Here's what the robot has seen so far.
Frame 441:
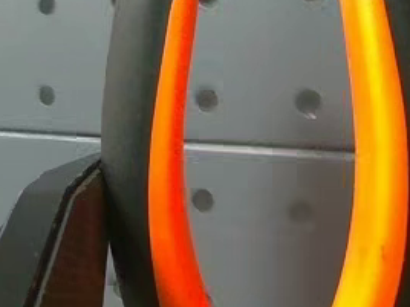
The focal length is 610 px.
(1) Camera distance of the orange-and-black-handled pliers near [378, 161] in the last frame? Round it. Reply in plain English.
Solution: The distance from the camera to the orange-and-black-handled pliers near [378, 161] in the last frame is 0.08 metres.
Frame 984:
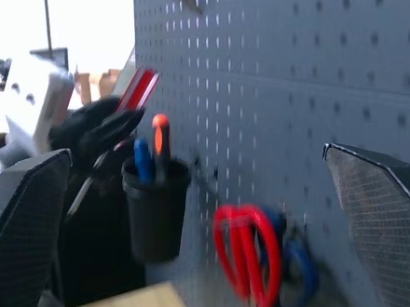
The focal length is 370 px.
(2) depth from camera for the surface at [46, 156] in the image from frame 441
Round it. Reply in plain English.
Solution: The surface at [46, 156] in the image from frame 441 is at a depth of 0.17 metres.
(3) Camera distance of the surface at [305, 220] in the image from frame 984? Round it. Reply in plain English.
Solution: The z-distance from the camera to the surface at [305, 220] in the image from frame 984 is 0.31 metres.
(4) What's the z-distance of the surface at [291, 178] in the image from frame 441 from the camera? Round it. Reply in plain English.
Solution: The depth at the surface at [291, 178] in the image from frame 441 is 0.14 metres.
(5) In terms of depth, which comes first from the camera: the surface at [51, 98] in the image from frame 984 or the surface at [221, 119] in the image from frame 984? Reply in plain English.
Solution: Comparing the surface at [51, 98] in the image from frame 984 and the surface at [221, 119] in the image from frame 984, the smaller distance from the camera belongs to the surface at [51, 98] in the image from frame 984.
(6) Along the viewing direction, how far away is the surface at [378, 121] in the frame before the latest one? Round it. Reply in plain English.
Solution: Along the camera's viewing axis, the surface at [378, 121] in the frame before the latest one is 0.08 metres out.
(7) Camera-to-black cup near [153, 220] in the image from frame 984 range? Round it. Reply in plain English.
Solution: The camera is separated from the black cup near [153, 220] in the image from frame 984 by 0.42 metres.
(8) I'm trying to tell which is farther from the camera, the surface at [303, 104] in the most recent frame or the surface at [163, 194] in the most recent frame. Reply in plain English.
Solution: Of the two, the surface at [303, 104] in the most recent frame and the surface at [163, 194] in the most recent frame, the farther is the surface at [163, 194] in the most recent frame.
